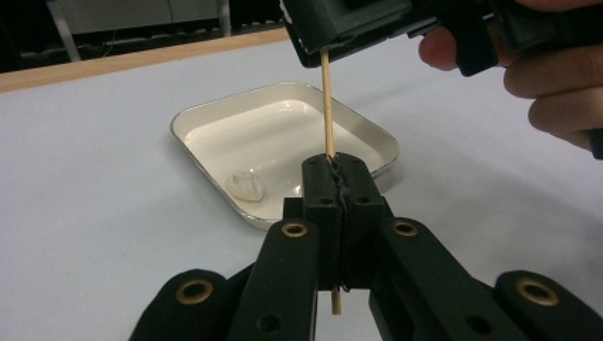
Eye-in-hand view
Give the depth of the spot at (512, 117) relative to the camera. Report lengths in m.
0.350 m
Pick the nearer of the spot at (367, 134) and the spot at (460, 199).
The spot at (460, 199)
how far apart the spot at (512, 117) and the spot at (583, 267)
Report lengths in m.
0.201 m
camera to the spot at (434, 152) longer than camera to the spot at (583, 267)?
Yes
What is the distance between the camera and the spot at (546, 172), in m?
0.278 m
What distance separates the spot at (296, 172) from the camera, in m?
0.245 m
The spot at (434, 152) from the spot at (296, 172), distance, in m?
0.134 m
